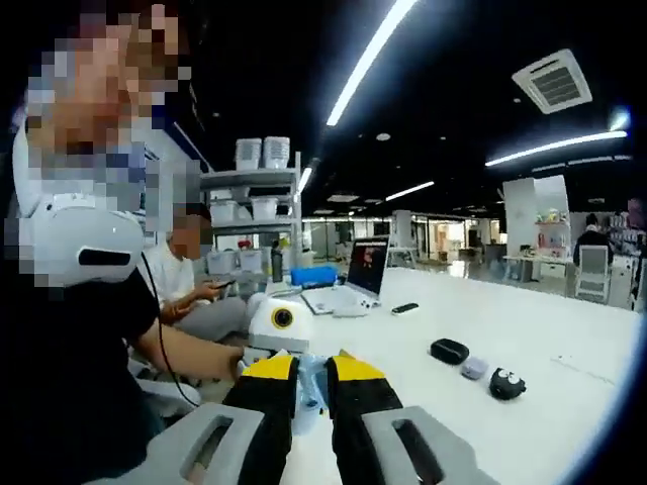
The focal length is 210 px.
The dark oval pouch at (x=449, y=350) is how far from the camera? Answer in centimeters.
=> 33 centimeters
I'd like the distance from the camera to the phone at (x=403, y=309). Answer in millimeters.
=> 651 millimeters
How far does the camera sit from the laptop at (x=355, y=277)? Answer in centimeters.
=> 97 centimeters
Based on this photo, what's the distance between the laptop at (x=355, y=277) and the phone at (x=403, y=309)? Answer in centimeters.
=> 35 centimeters
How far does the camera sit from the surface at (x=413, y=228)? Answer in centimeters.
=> 530 centimeters
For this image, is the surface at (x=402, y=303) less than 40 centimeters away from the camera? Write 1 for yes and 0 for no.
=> 0
